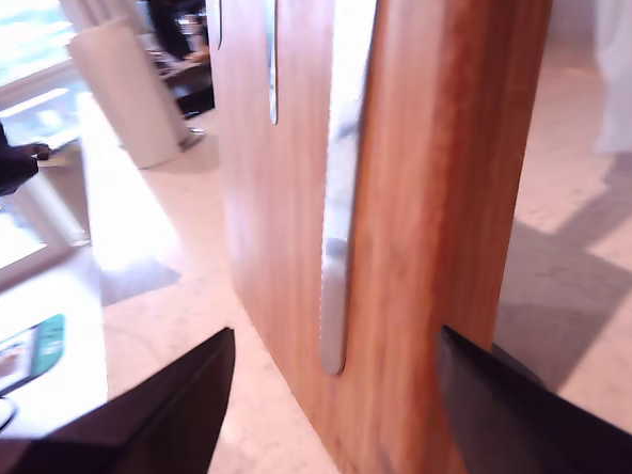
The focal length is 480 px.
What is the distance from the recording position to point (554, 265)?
0.354 metres

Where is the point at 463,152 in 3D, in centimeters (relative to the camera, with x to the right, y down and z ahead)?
(4.6, -2.6, 15.0)

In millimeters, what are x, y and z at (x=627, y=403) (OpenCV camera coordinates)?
(164, 88, 253)

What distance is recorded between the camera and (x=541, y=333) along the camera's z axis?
0.307 metres

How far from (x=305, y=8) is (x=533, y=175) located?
1.111 ft

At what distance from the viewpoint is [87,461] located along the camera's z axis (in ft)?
0.219

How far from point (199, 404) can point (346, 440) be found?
169 mm

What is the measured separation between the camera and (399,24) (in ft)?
0.505

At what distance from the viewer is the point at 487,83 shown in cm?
14.4

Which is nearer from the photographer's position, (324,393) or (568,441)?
(568,441)

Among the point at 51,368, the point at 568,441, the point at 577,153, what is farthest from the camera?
the point at 51,368

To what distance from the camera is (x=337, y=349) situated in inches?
9.14

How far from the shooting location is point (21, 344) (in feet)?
5.984

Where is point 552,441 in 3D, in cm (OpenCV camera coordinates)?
(3.8, 3.3, 7.7)

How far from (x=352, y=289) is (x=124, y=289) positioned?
14.77 inches

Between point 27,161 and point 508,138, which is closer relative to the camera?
point 508,138

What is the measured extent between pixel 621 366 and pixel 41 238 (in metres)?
2.508

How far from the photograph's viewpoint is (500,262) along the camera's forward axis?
0.576 ft

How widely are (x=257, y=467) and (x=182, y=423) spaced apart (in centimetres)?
22.0

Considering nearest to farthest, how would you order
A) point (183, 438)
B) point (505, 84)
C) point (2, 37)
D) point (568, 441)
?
point (568, 441)
point (183, 438)
point (505, 84)
point (2, 37)

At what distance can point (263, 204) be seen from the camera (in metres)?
0.307

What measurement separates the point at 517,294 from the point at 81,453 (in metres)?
0.327
